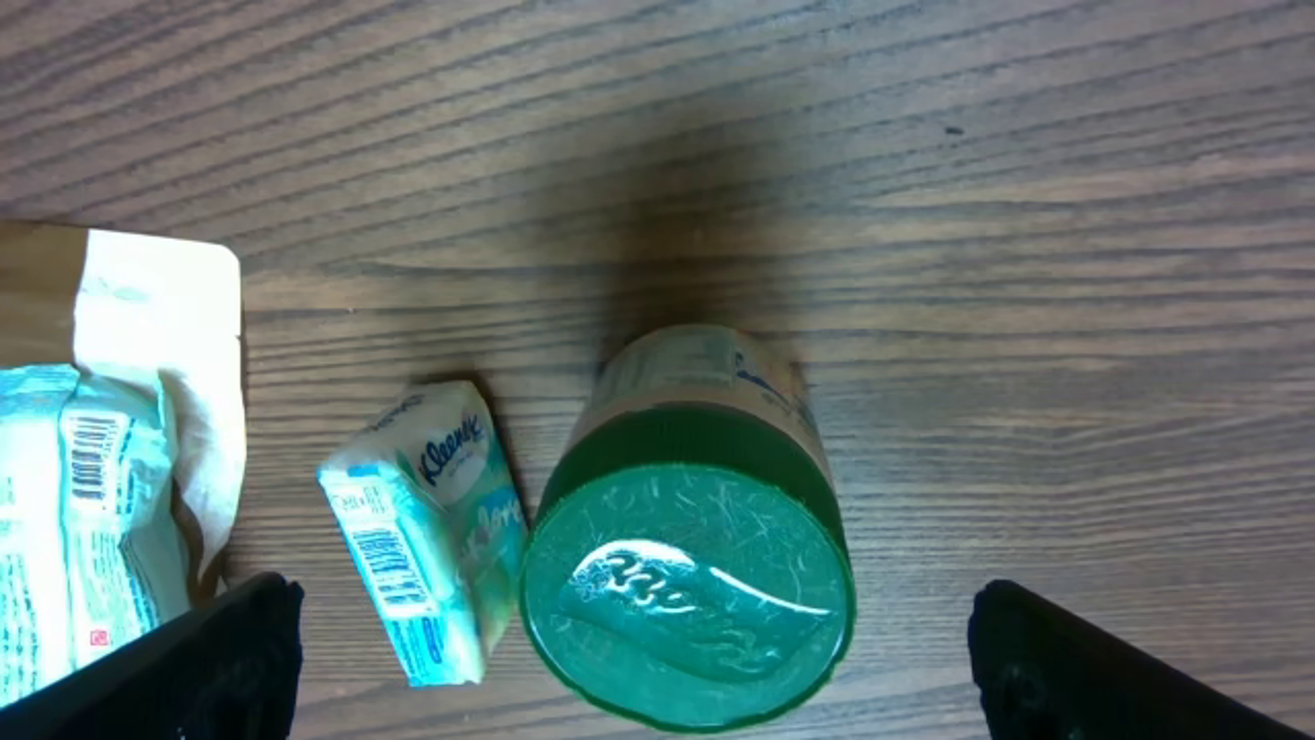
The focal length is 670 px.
> The gripper's maximum opening is 1 inch. Is the small Kleenex pack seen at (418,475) narrow enough to go between the fingers? Yes or no?
No.
> For the small Kleenex pack, the stationary target, which direction must the green-lidded jar be moved horizontally in the image?
Left.
